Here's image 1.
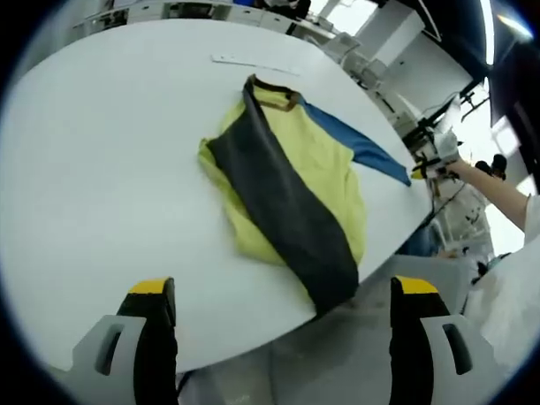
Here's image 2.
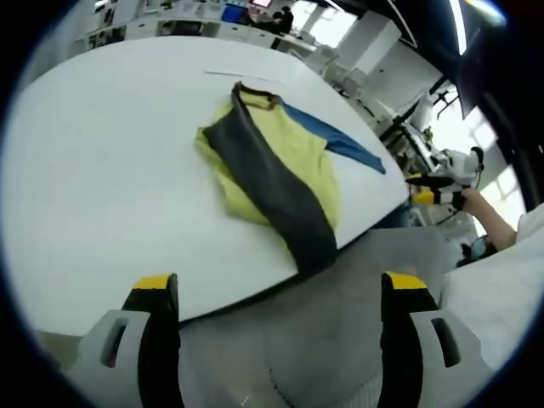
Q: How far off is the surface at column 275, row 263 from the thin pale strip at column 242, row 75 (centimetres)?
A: Around 56.9 centimeters
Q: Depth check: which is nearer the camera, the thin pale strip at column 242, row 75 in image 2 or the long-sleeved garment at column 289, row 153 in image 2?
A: The long-sleeved garment
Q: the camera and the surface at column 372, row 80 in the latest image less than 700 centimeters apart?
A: Yes
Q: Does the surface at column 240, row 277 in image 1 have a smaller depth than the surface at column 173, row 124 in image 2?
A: Yes
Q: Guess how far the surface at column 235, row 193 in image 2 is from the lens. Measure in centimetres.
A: Around 23.4 centimeters
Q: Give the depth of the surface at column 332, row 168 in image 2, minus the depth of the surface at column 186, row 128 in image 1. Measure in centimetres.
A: 15.5 centimeters
